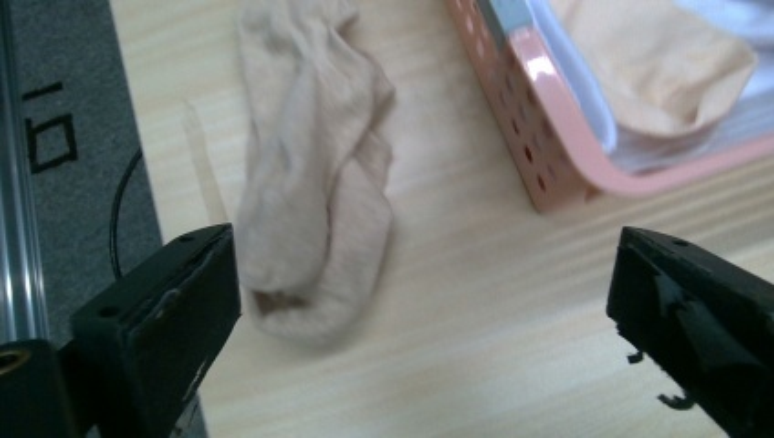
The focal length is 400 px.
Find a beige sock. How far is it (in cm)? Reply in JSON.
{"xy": [313, 216], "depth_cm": 18.5}
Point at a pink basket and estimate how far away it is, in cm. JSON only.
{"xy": [555, 181], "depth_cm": 16.9}
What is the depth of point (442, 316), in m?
0.199
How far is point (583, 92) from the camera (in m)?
0.139
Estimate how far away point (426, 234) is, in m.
0.207
